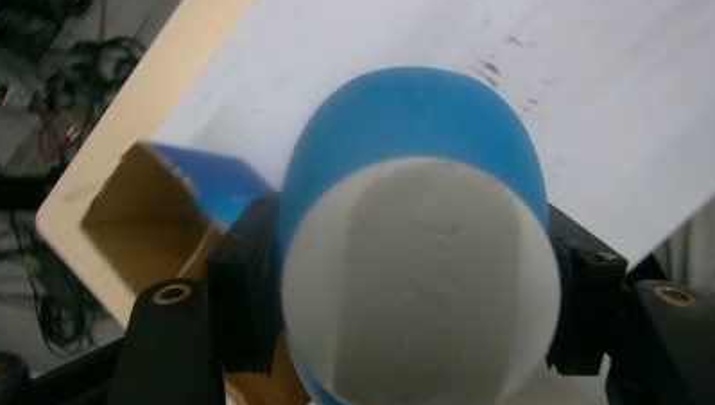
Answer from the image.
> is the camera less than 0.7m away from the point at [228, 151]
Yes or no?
yes
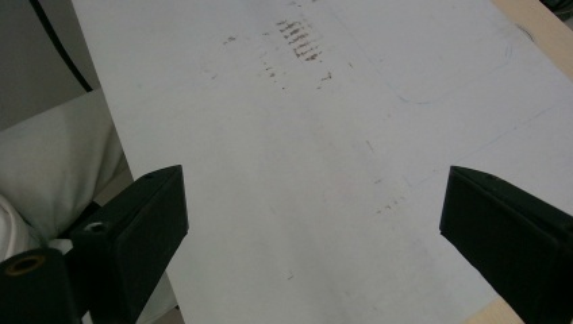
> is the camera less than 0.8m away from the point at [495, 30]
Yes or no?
yes
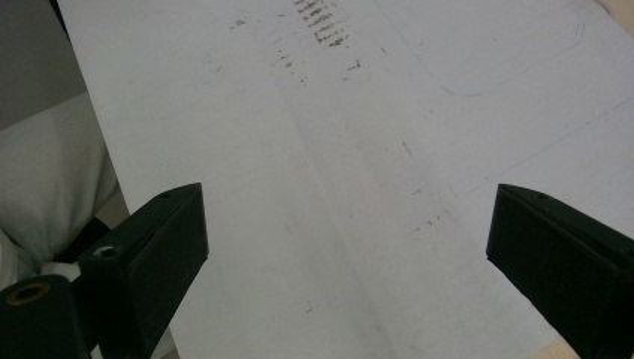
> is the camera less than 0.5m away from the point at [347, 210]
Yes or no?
yes
